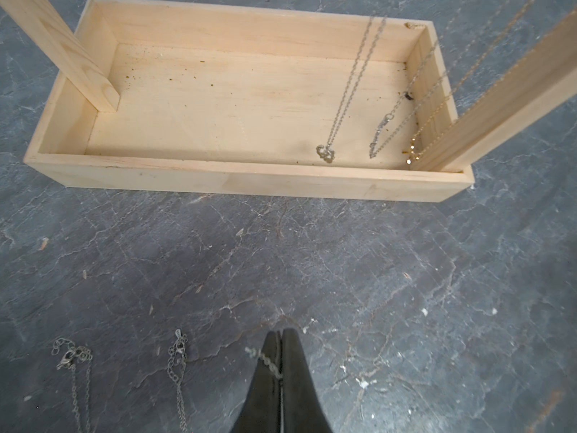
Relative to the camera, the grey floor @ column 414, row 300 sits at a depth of 18.4 cm.
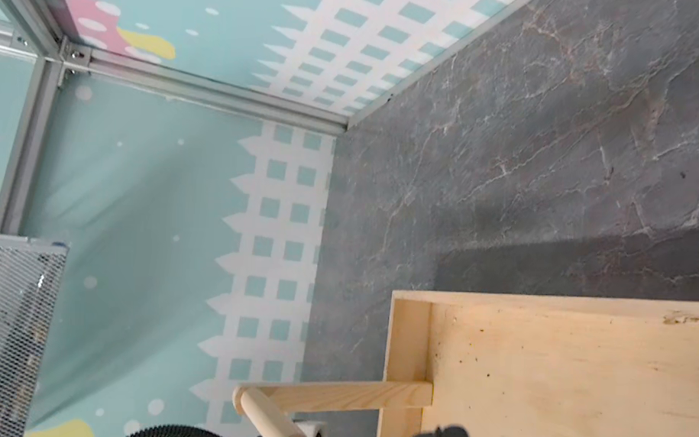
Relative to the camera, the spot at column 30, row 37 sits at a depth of 72.0 cm.
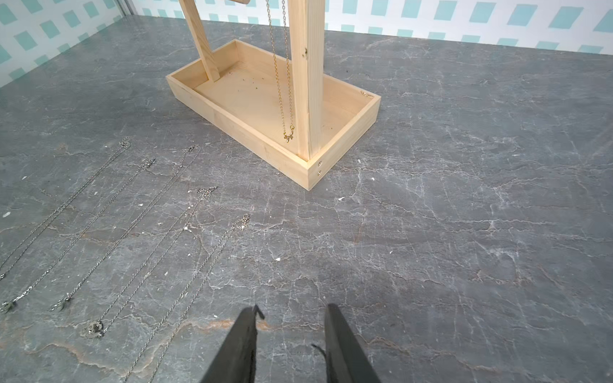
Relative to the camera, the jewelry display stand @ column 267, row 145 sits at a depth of 29.3 cm.
